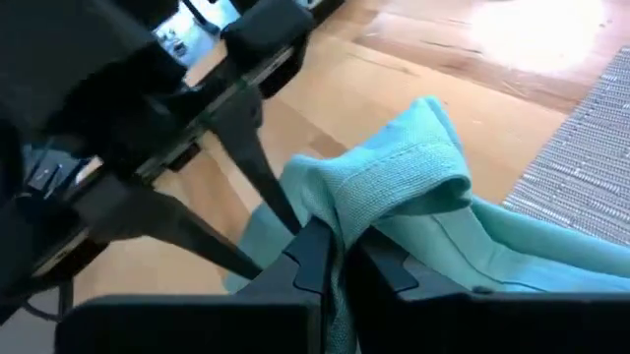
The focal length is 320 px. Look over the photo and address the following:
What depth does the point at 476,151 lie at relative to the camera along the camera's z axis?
190mm

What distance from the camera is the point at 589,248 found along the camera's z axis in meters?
0.137

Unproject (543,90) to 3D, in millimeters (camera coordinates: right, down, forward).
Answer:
(138, -53, 191)

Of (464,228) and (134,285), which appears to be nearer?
(464,228)

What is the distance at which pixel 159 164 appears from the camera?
160 millimetres

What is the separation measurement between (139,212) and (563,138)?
0.710 ft

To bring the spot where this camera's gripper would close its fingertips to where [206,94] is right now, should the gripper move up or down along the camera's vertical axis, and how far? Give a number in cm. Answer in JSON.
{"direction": "up", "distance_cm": 5.7}

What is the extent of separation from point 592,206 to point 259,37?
0.171 metres

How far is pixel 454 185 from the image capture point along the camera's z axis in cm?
9.7

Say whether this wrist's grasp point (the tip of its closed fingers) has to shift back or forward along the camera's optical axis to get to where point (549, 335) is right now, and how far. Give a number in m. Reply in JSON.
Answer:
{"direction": "back", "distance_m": 0.072}

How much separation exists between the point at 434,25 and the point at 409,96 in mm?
84

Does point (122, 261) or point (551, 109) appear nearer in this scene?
point (551, 109)

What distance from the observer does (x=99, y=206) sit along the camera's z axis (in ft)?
0.437

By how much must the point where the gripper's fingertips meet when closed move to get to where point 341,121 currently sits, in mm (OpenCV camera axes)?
(10, -65, 151)

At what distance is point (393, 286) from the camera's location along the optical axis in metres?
0.060

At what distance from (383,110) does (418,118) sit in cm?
14.2

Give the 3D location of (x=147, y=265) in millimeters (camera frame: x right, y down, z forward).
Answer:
(-150, 78, 282)

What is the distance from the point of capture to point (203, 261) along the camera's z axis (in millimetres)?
254

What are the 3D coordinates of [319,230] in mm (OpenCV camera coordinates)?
(1, 15, 90)

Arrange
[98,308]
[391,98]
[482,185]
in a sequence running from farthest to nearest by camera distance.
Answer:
[391,98] > [482,185] > [98,308]

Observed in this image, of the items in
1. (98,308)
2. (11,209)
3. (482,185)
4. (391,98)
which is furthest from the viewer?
(391,98)

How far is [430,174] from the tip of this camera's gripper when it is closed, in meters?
0.035

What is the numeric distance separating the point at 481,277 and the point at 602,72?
0.140 meters

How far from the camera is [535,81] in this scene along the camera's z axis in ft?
0.646

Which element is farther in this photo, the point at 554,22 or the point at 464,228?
the point at 554,22

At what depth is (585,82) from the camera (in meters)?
0.182

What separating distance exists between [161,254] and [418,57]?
276 millimetres
